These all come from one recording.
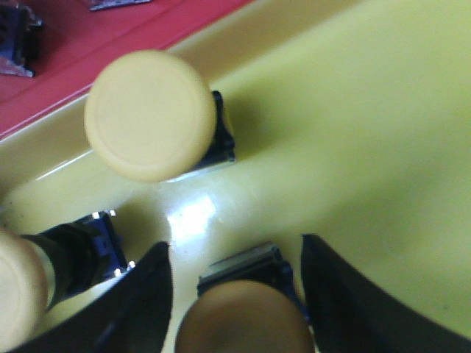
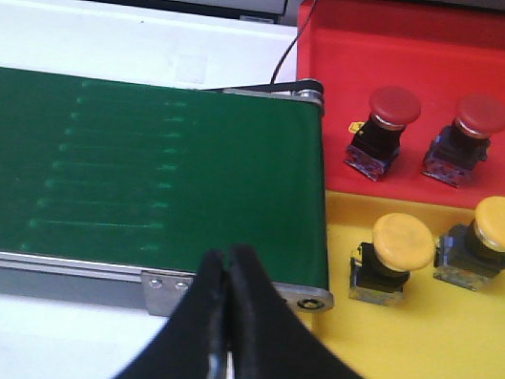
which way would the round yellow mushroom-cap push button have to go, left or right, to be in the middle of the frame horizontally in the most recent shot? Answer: left
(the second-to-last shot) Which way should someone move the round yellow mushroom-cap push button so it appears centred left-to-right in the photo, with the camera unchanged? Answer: right
